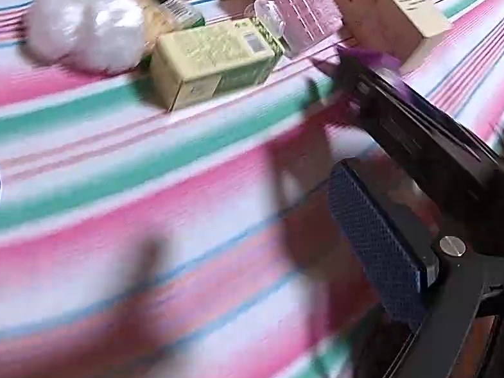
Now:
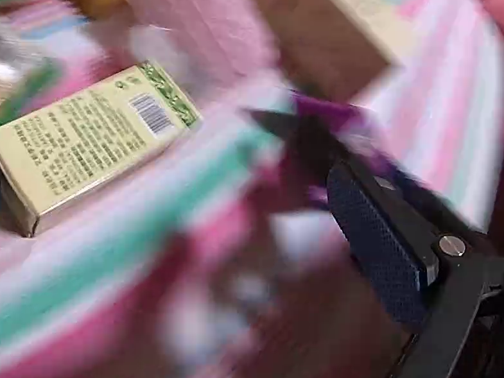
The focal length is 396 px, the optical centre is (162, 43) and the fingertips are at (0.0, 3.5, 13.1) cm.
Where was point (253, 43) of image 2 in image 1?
[327, 15]
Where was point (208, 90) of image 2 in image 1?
[295, 46]
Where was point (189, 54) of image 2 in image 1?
[285, 21]
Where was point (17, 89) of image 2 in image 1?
[179, 26]
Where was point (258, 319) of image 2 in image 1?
[310, 190]
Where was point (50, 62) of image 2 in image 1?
[199, 15]
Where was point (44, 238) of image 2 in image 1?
[179, 113]
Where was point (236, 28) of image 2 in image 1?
[316, 4]
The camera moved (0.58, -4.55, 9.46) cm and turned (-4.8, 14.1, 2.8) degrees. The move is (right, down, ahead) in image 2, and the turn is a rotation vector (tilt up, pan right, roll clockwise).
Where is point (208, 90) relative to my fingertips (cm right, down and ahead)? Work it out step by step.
Same point in image 1: (295, 46)
Lens distortion: small
Corrected for the turn = (295, 46) rotated by (4.8, -14.1, -2.8) degrees = (192, 9)
Shift in y = 9 - 90 = -81 px
Pixels from centre = 9 - 43 = -34 px
Depth = (focal length · move down - pixels from centre · move ahead) / shift = (396 · (-4.55) - (-34) · 9.46) / (-81) = (-1801.8 - (-321.64)) / (-81) = -1480.16 / (-81) = 18.3 cm
Right of the camera = (x - centre x) · depth / focal length = (208 - 162) · 18.3 / 396 = 2.1 cm
Down from the camera = (y - centre y) · depth / focal length = (90 - 43) · 18.3 / 396 = 2.2 cm
From the fingertips = (right, down, depth) - fingertips = (2.1, 2.2, 18.3) - (0.0, 3.5, 13.1) = (2.1, -1.3, 5.2) cm
If I closed now, would that point be between the fingertips? no
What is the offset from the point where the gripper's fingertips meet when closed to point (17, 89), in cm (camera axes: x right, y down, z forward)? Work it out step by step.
Same point in image 1: (179, 26)
Lens distortion: small
Corrected for the turn = (179, 26) rotated by (4.8, -14.1, -2.8) degrees = (78, -7)
Shift in y = -7 - 89 = -96 px
Pixels from centre = -7 - 43 = -50 px
Depth = (focal length · move down - pixels from centre · move ahead) / shift = (396 · (-4.55) - (-50) · 9.46) / (-96) = (-1801.8 - (-473)) / (-96) = -1328.8 / (-96) = 13.8 cm
Right of the camera ≈ -5.4 cm
Down from the camera ≈ 1.7 cm
From the fingertips = (right, down, depth) - fingertips = (-5.4, 1.7, 13.8) - (0.0, 3.5, 13.1) = (-5.4, -1.8, 0.7) cm
If I closed now, would that point be between the fingertips? no
